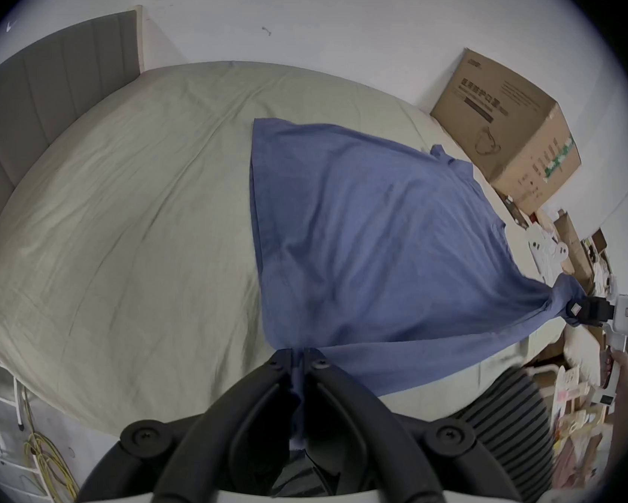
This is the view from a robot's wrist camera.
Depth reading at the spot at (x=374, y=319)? approx. 7.9 inches
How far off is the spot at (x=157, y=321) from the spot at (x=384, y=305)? approx. 8.8 inches
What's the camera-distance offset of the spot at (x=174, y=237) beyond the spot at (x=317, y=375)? approx. 4.5 inches
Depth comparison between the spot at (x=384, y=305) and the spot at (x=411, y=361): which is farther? the spot at (x=384, y=305)
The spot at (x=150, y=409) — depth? approx. 4.2 inches
